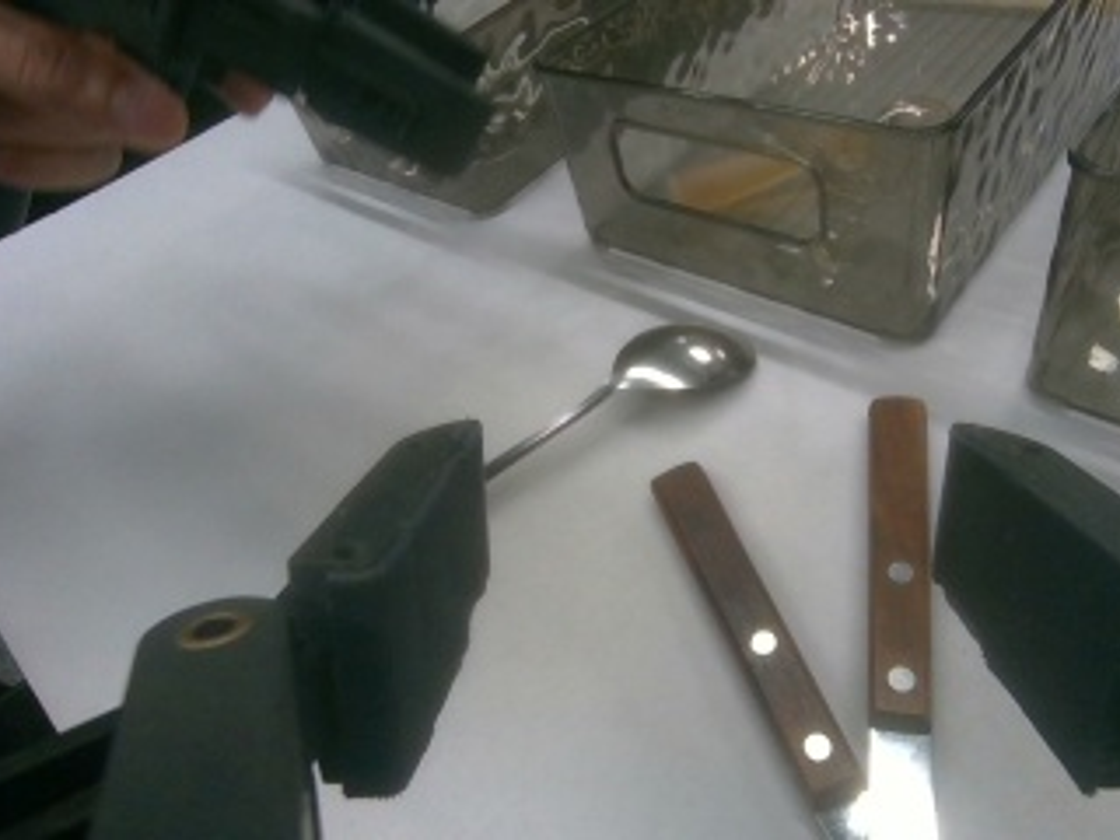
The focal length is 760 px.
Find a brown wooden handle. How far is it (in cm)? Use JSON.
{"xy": [771, 656], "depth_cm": 17.8}
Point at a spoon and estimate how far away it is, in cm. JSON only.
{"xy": [684, 358], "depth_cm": 25.4}
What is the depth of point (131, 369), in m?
0.326
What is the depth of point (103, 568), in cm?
25.1
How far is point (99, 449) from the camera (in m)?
0.293
